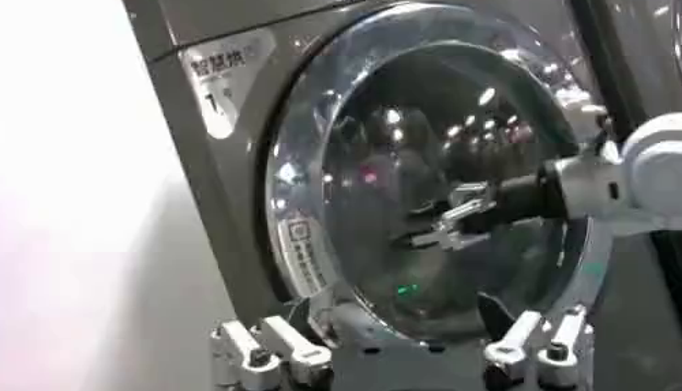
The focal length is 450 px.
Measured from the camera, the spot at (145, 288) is 1196 millimeters away.
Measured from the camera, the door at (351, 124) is 649 millimeters away.
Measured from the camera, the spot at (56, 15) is 1188 millimeters away.
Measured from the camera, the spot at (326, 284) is 585 millimeters away.
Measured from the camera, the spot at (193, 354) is 1199 millimeters away.
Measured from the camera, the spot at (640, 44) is 750 millimeters away.
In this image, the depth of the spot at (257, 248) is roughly 592 millimeters.
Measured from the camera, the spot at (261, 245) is 593 millimeters away.
